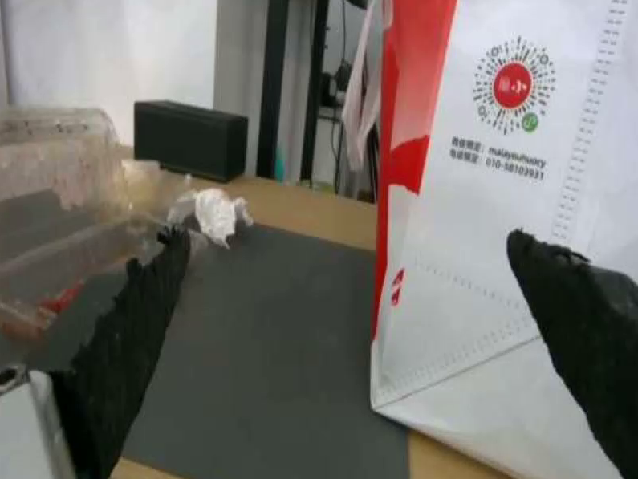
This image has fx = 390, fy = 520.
From this vantage point, how far off is the takeout bag at pixel [543, 156]? [metres] Just the number.
0.235
Give me the direct distance from the takeout bag at pixel [543, 156] to pixel [401, 199]. [metres] Just the number.
0.094
Tell me how far into the scene pixel [532, 159] sits, measured from the camera. [metres] Just the number.
0.238
Please report the distance between the lens and pixel [99, 336]. [metres] Just the number.
0.075
